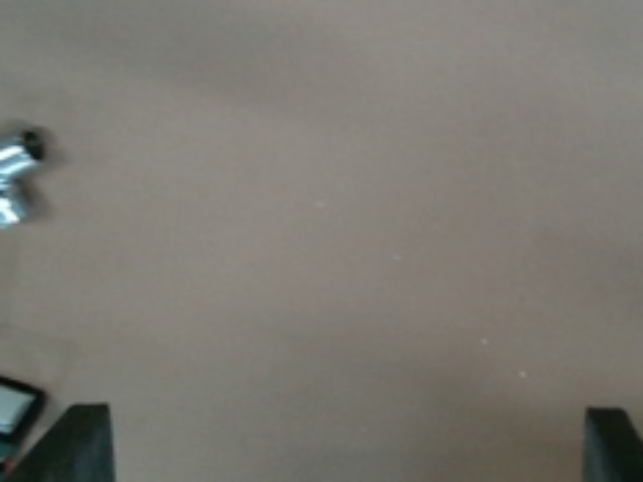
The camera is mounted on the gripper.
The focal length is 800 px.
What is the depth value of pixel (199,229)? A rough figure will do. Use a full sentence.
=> Pixel (199,229) sits 37 centimeters from the camera.
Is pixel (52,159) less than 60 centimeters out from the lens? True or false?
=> true
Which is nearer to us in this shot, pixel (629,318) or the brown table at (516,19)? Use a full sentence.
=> Checking pixel (629,318) against the brown table at (516,19), the one with less depth is the brown table at (516,19).
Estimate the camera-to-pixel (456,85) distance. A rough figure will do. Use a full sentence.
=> Relative to the camera, pixel (456,85) sits at a depth of 32 centimeters.
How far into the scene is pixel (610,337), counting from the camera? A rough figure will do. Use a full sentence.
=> In camera coordinates, pixel (610,337) has a depth of 37 centimeters.
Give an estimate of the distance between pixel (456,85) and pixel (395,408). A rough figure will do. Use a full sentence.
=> Pixel (395,408) lies at a distance from pixel (456,85) of about 17 centimeters.
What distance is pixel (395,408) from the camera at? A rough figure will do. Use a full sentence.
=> The z-distance from the camera to pixel (395,408) is 40 centimeters.
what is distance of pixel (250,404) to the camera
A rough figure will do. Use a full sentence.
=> Relative to the camera, pixel (250,404) sits at a depth of 41 centimeters.
